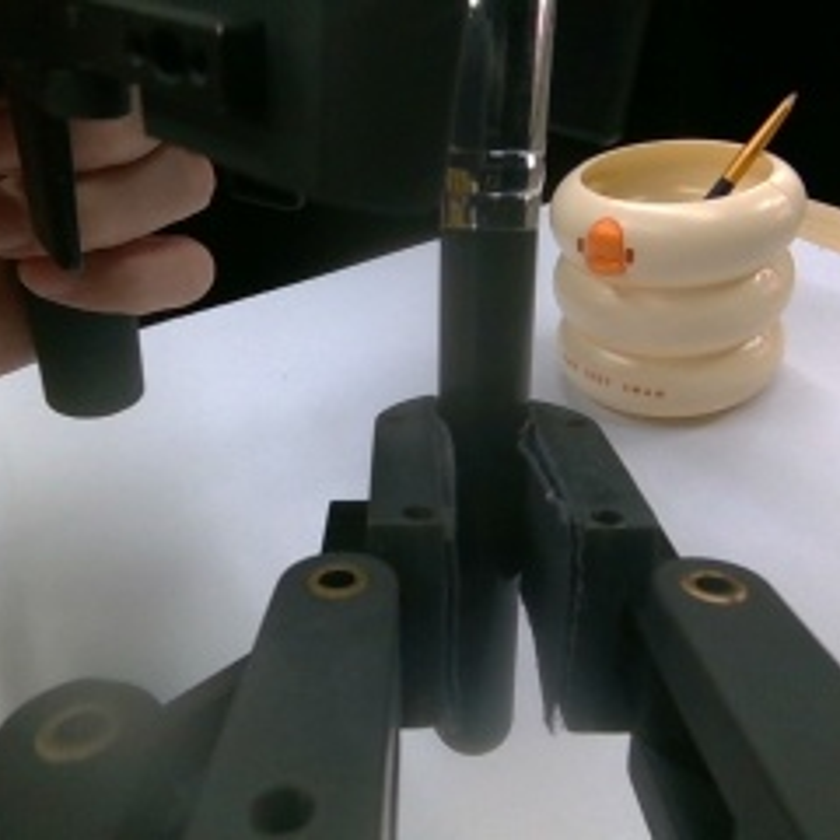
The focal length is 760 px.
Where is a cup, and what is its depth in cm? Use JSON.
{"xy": [673, 274], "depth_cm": 29.3}
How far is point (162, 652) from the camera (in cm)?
27.5
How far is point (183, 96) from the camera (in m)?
0.082
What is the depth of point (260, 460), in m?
0.365
